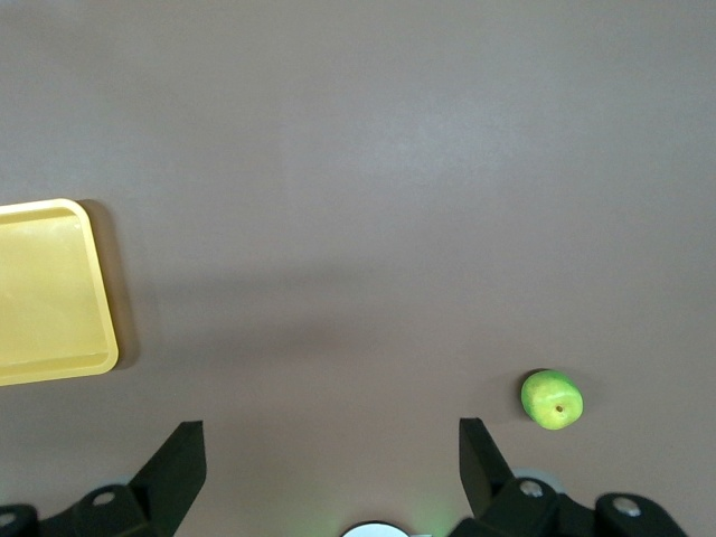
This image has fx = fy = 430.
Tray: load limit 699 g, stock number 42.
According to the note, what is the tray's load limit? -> 699 g
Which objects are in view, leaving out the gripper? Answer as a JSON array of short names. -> ["yellow tray", "green apple", "white round object at the bottom edge"]
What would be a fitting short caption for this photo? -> Green apple and yellow tray on a grey surface
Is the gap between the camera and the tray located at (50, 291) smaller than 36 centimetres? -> Nope
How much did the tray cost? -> The photo doesn't show what the tray cost.
